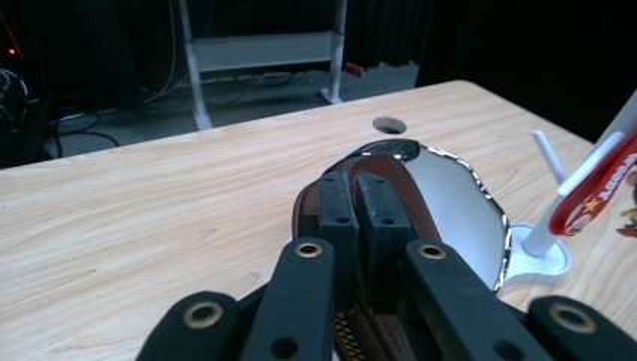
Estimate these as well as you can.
* **point 263,48 depth (from camera) (feet):** 5
* **point 287,83 camera range (feet):** 7
* **depth reading for point 304,89 (feet):** 7
* **point 41,106 camera distance (feet):** 5
* **point 526,71 range from camera (feet):** 4
* **measured depth of point 187,39 (feet):** 5
